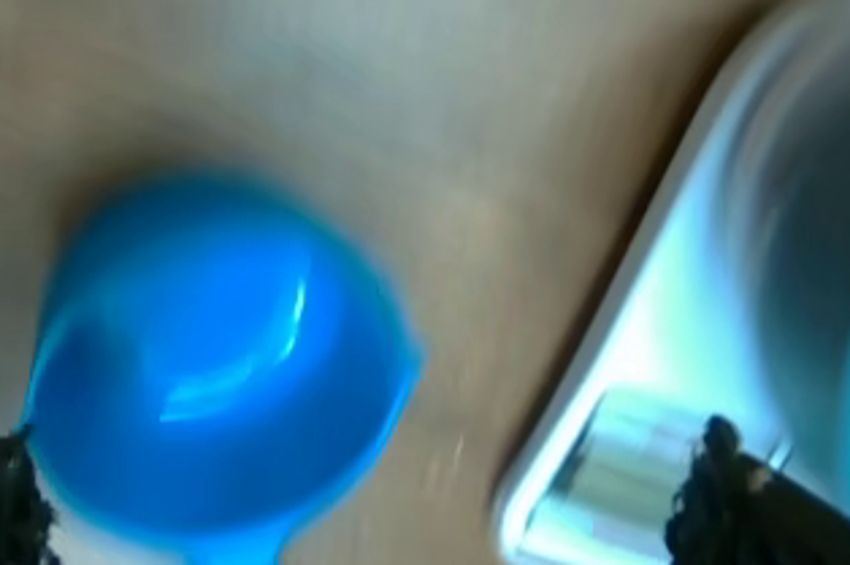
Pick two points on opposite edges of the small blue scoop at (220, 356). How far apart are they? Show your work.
Physical size ~ 9.5 cm
Edge pixels: (136, 540), (291, 204)
Apparent size = sqrt((291 - 136)**2 + (540 - 204)**2) = 370 px
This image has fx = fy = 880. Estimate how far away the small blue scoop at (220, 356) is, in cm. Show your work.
Depth = focal length * physical size / apparent size = 880 * 9.5 / 370 = 22.6 cm
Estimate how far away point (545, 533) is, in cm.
27.7
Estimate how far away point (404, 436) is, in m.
0.28
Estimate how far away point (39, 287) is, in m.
0.24
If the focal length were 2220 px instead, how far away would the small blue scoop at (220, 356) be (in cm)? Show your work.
Depth = focal length * physical size / apparent size = 2220 * 9.5 / 370 = 57.0 cm
